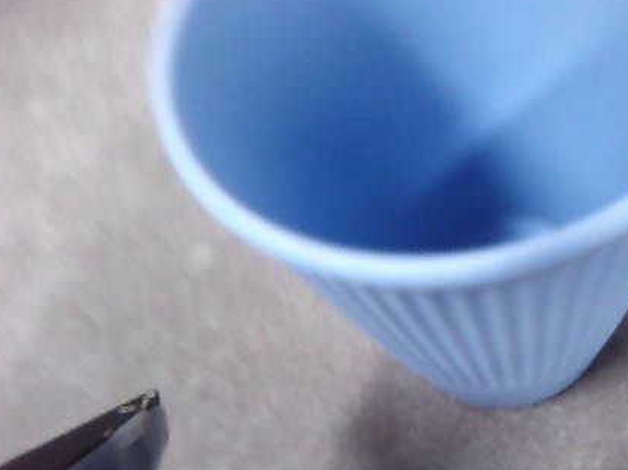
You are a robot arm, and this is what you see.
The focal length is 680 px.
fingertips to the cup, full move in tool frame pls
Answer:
1 cm to the right; 5 cm up; 4 cm forward
